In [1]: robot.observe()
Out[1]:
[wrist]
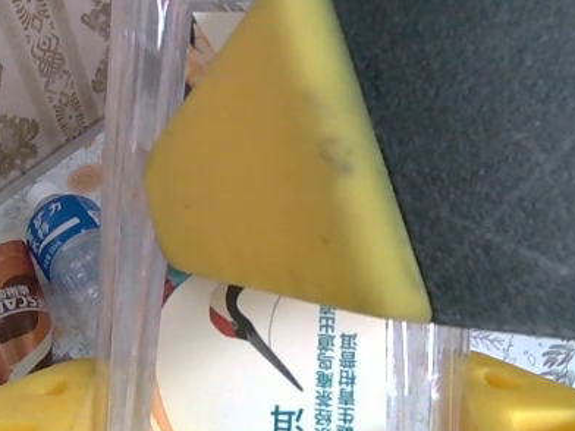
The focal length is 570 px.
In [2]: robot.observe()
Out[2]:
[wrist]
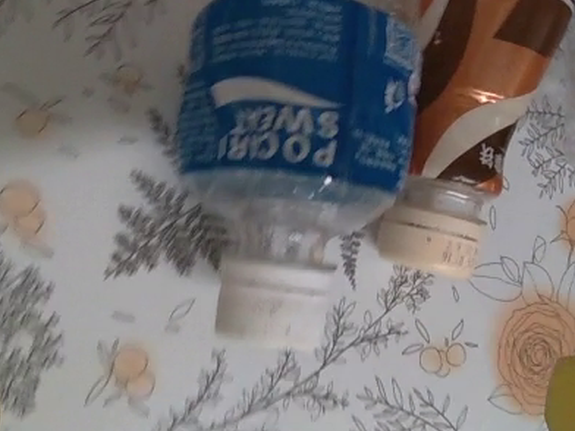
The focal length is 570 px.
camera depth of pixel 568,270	234 mm
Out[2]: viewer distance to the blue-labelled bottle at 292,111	134 mm
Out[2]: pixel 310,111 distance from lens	134 mm
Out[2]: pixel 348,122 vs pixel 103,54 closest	pixel 348,122
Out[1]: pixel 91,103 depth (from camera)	608 mm
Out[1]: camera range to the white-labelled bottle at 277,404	78 mm
